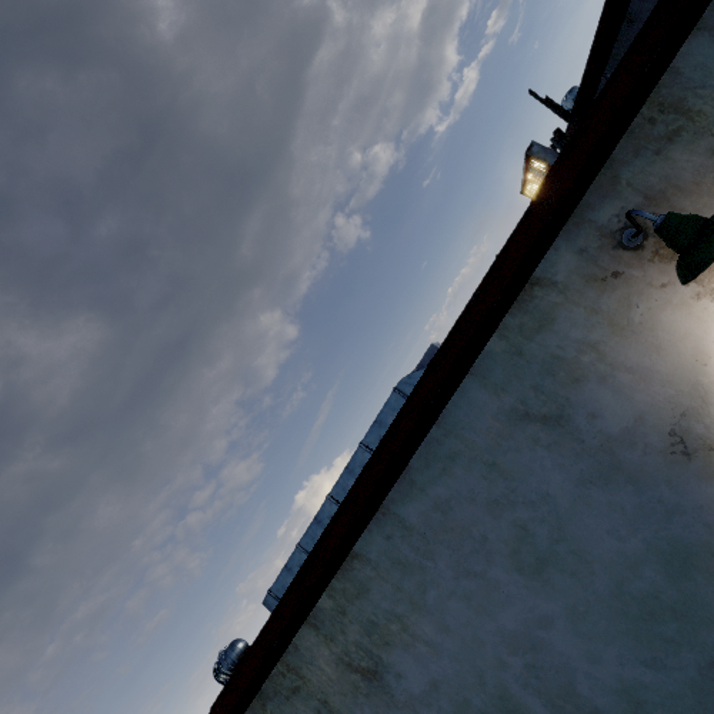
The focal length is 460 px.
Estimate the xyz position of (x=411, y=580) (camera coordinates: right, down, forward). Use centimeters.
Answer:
(42, 172, 354)

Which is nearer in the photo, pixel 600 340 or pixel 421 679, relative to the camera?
pixel 600 340

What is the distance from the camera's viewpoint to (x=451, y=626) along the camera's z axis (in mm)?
3468

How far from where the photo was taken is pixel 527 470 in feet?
10.6

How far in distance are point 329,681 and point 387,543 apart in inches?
53.0

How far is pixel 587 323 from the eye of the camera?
121 inches

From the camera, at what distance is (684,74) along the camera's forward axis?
112 inches

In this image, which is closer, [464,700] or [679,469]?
[679,469]

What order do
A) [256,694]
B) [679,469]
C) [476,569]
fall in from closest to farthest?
[679,469] < [476,569] < [256,694]

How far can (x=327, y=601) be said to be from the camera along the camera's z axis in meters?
3.77

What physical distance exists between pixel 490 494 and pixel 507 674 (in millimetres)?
1317

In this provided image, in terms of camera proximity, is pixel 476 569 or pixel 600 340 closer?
pixel 600 340

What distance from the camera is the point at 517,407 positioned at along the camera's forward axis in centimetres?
324

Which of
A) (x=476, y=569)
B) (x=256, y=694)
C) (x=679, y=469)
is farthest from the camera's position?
(x=256, y=694)

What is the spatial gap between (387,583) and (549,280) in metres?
2.57

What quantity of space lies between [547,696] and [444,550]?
1183mm

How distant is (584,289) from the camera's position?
3.08m

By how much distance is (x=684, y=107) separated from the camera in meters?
2.86

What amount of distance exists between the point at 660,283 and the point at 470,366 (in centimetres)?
128

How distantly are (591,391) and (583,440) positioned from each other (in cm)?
33

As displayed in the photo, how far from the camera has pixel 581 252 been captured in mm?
3069

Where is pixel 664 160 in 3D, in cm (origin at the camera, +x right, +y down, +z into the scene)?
(192, -123, 290)

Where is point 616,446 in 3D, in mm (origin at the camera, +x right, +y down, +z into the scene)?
(1712, 588, 3070)
